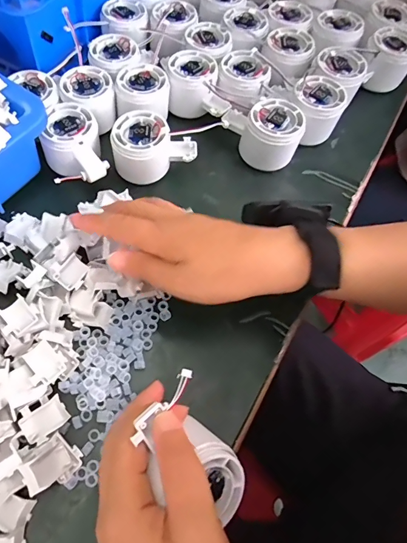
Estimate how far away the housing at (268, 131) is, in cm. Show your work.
Edge pixels: (221, 119), (305, 119)
Real size ≈ 8.9 cm
Size in pixels = 305 - 221 = 84 px
Focal length ≈ 380 px
Depth = focal length * real size / size in pixels = 380 * 8.9 / 84 = 40.3 cm
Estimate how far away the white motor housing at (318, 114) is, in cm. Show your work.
Edge pixels: (315, 74), (315, 146)
Real size ≈ 7.9 cm
Size in pixels = 146 - 74 = 72 px
Depth = focal length * real size / size in pixels = 380 * 7.9 / 72 = 41.7 cm
